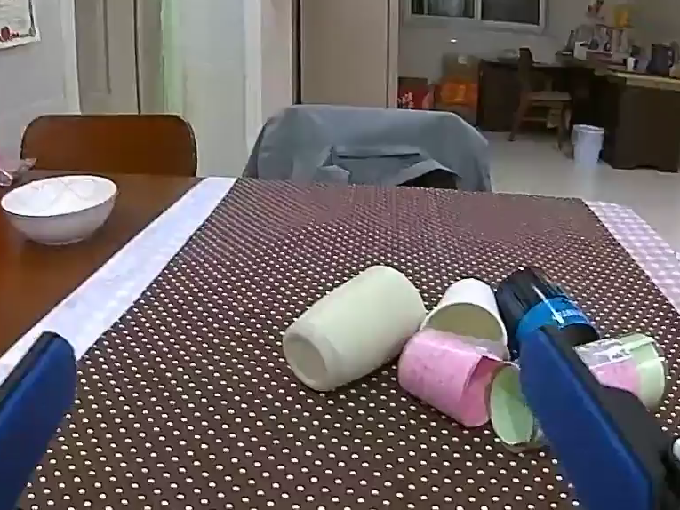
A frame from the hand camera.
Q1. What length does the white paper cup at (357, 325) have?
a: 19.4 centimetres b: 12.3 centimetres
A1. b

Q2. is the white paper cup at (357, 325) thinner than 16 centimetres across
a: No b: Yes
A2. b

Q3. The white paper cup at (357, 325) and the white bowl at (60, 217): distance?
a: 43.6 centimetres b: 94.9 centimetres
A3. a

